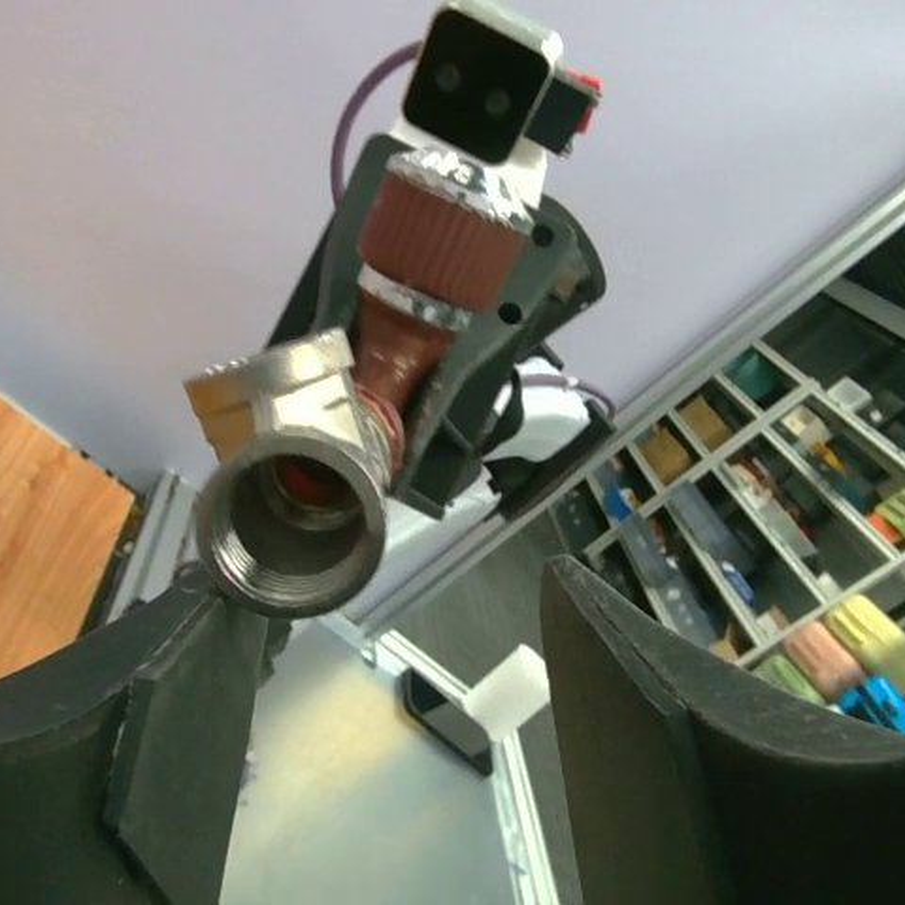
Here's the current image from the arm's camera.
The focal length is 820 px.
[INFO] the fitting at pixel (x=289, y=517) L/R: left
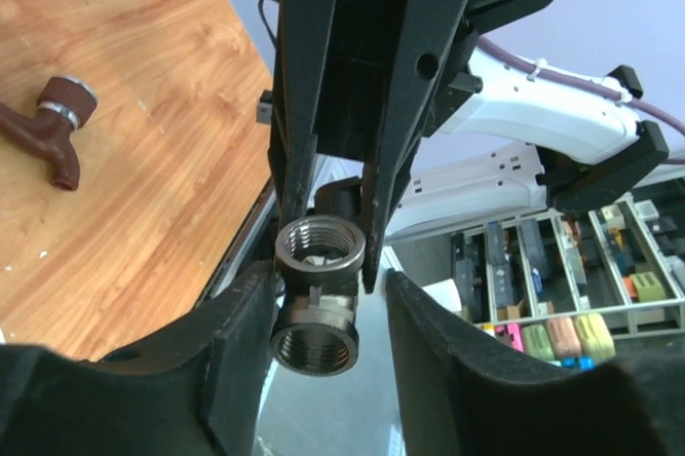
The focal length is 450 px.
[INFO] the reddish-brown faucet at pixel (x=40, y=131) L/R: left
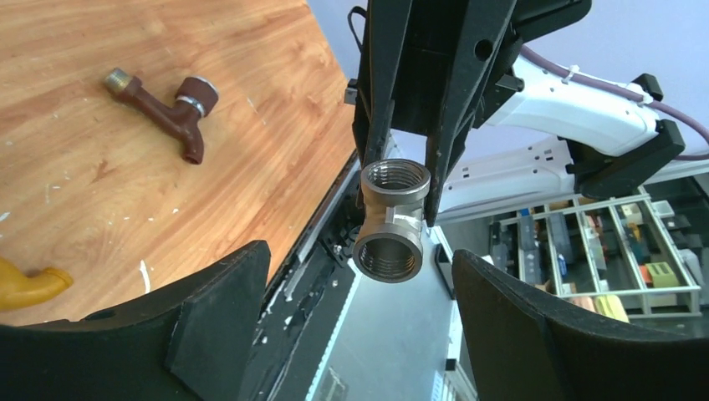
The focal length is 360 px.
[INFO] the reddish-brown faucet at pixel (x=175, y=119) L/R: left
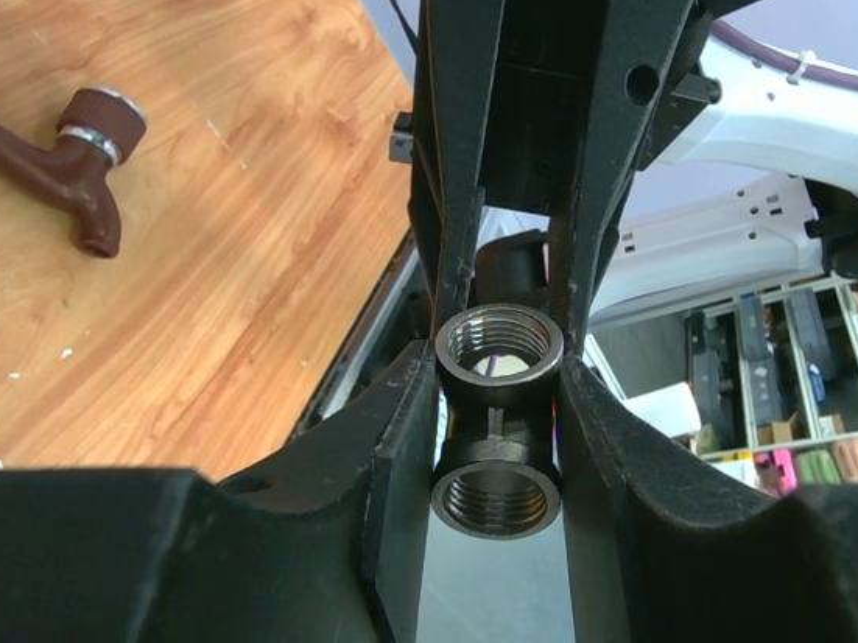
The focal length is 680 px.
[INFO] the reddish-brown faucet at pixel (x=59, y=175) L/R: left
